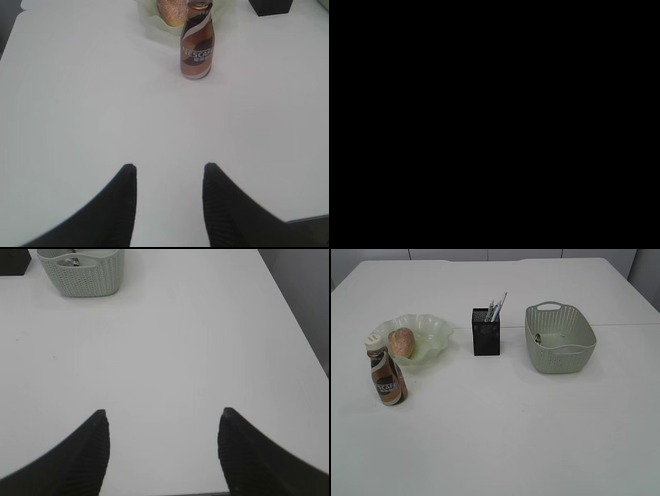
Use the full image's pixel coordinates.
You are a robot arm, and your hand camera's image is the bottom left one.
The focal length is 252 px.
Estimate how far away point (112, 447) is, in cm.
33.1
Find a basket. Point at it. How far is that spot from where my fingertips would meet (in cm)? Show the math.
Where the fingertips would meet: pixel (163, 415), depth ≈ 12.1 cm
Basket: pixel (84, 272), depth ≈ 45.6 cm
Forward = object depth − fingertip depth = 45.6 − 12.1 = 33.5 cm
Right of the fingertips ≈ -14.4 cm
Down from the fingertips ≈ -18.7 cm
Straight-line distance = √(forward² + right² + down²) = √(33.5² + (-14.4)² + (-18.7)²) = 41.0 cm
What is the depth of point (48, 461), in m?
0.07
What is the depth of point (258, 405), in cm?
37.4
